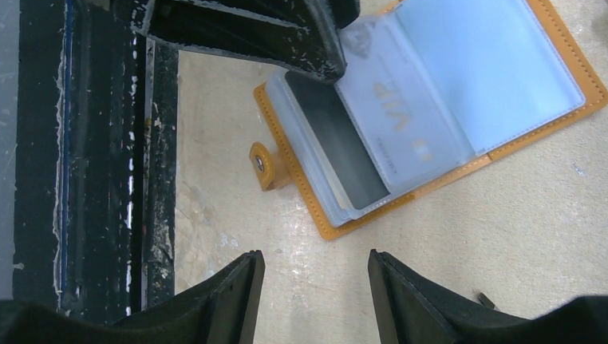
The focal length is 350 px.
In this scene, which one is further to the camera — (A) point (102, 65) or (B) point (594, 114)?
(A) point (102, 65)

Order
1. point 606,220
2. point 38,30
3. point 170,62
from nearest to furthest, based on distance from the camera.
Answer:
point 606,220 < point 170,62 < point 38,30

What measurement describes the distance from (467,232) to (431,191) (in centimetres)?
3.0

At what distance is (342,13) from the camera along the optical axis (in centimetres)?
16.9

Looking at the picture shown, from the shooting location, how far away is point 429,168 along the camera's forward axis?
16.1cm

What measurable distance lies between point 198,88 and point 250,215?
0.094 metres

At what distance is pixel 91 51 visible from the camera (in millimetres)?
265

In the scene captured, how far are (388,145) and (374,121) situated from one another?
0.013m

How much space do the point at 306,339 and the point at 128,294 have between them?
136 mm

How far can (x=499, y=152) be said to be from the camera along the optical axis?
0.169 m

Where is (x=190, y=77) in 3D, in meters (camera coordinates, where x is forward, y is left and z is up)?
(0.242, 0.077, 0.064)

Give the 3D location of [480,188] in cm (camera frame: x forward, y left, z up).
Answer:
(17.9, -9.4, -0.9)

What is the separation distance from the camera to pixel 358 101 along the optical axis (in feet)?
0.535

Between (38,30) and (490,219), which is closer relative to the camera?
(490,219)

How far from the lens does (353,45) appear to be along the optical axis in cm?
17.4

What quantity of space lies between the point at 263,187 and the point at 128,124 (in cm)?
12.1

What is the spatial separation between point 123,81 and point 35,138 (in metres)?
0.090

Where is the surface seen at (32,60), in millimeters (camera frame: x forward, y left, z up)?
(281, 211, 87)

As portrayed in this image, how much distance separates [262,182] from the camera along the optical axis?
8.02 inches

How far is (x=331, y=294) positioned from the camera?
8.05 inches

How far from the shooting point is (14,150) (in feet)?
0.937

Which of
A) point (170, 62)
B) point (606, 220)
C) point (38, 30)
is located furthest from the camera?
point (38, 30)

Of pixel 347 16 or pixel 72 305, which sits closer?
pixel 347 16
